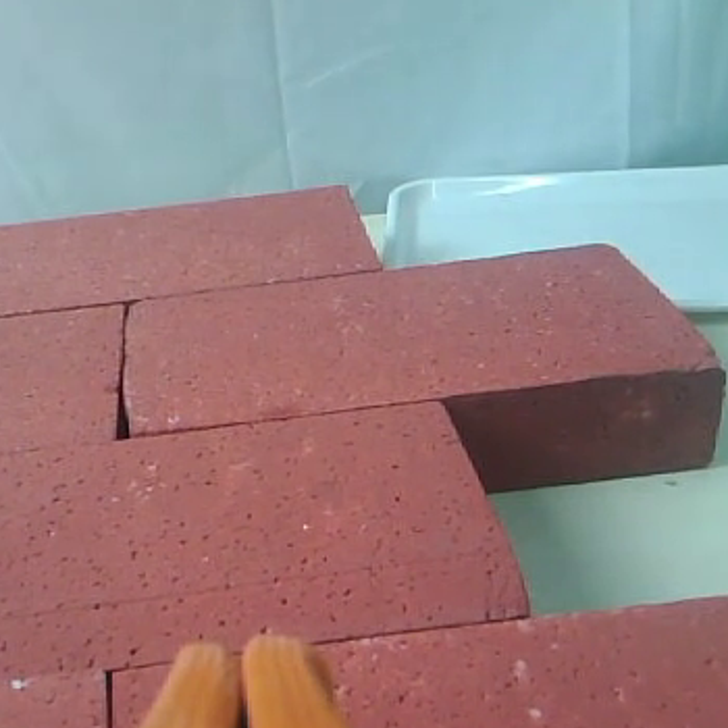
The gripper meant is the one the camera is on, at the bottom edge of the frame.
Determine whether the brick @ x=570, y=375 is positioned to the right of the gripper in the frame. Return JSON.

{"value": true}

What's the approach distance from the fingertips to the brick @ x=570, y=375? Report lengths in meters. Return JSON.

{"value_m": 0.280}

